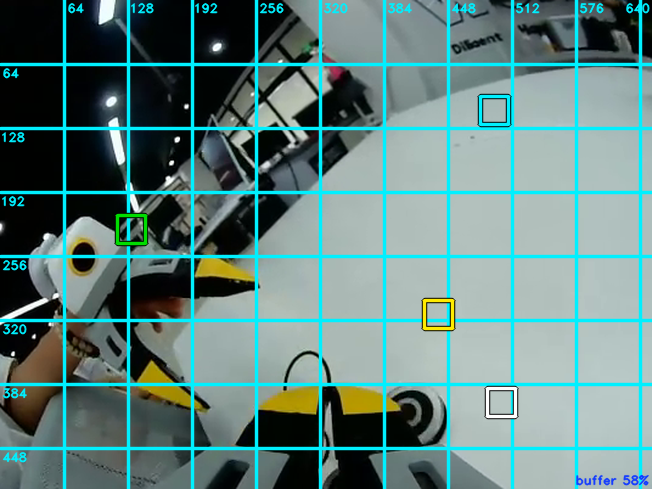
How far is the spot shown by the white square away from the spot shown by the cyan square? 60cm
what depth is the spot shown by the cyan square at 44cm
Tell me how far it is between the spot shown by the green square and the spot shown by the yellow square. 499cm
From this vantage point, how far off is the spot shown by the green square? 365cm
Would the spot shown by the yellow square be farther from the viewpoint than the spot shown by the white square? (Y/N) Y
